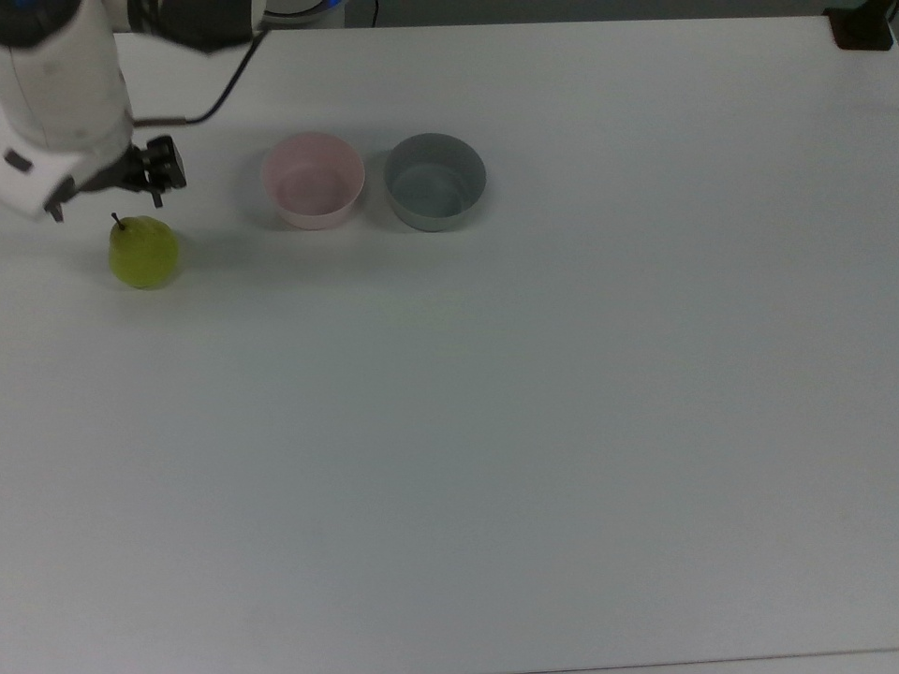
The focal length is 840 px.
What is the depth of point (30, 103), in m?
0.535
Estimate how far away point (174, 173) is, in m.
0.751
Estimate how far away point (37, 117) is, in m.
0.553
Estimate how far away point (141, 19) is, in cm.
56.8
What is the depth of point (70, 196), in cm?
74.2
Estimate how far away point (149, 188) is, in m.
0.773
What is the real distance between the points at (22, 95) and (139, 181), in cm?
23.1
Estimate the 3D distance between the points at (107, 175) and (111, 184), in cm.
1.8
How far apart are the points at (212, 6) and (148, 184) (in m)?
0.245
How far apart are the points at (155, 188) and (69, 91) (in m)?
0.247
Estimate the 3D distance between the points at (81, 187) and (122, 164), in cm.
3.8
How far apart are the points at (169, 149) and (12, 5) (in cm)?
25.6
